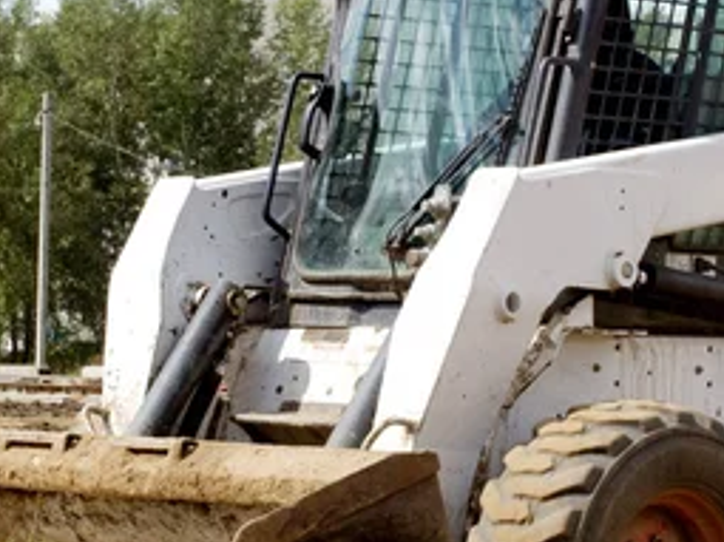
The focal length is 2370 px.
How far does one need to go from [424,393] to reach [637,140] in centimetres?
167

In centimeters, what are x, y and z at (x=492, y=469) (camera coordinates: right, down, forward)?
(43, 66, 785)

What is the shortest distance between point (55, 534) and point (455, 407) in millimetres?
1357

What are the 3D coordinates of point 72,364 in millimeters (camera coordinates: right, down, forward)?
(-7078, 2290, 57857)

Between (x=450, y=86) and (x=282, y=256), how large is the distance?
113 cm

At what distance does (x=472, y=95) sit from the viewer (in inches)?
348

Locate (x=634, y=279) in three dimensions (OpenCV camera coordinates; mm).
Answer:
(938, 29, 8136)

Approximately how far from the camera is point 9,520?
7754 mm

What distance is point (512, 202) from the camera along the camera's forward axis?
777cm

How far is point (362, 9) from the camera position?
30.8 ft

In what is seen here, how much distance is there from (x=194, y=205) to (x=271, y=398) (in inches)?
39.0

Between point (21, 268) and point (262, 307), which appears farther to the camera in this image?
point (21, 268)

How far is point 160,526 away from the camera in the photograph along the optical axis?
7.30 metres

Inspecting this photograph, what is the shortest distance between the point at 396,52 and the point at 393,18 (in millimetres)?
153

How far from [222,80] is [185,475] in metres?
57.5

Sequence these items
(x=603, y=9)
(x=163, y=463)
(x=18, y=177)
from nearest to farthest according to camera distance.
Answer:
(x=163, y=463)
(x=603, y=9)
(x=18, y=177)

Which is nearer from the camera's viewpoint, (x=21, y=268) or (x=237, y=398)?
(x=237, y=398)

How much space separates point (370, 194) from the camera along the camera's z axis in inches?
356

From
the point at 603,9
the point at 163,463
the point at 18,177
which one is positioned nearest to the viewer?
the point at 163,463

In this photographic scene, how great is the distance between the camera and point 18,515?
7.73 metres

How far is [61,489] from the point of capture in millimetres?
7512

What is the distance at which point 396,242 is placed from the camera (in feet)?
28.5

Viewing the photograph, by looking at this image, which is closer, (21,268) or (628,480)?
(628,480)
